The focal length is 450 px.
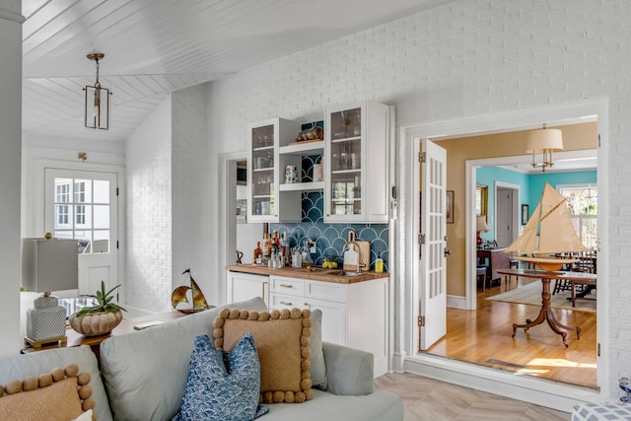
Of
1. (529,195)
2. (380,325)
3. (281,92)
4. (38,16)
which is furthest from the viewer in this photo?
(529,195)

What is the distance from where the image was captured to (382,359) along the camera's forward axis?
394cm

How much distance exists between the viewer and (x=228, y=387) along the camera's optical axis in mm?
1899

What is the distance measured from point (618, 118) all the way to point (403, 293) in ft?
6.92

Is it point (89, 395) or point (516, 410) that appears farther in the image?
point (516, 410)

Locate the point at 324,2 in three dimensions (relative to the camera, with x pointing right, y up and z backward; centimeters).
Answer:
(7, 152, -331)

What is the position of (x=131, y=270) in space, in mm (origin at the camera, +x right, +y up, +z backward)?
(-2587, -846, -6371)

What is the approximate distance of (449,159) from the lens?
22.1 feet

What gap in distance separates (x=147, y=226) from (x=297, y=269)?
105 inches

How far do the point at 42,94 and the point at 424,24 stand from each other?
3844 mm

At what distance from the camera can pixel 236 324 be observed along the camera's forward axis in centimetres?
224

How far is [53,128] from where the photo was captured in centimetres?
579

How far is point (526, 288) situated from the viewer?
8.53 metres

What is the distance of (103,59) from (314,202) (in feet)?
7.59

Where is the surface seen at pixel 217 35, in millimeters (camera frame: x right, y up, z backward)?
(-793, 1412, -3662)

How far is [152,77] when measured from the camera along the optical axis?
466 centimetres

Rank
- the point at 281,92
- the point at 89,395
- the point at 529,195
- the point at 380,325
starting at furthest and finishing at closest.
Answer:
the point at 529,195, the point at 281,92, the point at 380,325, the point at 89,395

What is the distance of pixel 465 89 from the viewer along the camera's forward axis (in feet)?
11.8

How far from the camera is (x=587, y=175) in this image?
10719 mm

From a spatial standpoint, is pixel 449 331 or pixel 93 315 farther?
pixel 449 331

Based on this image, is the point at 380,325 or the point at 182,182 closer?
the point at 380,325

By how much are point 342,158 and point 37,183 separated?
4198mm

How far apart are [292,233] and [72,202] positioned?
10.6ft
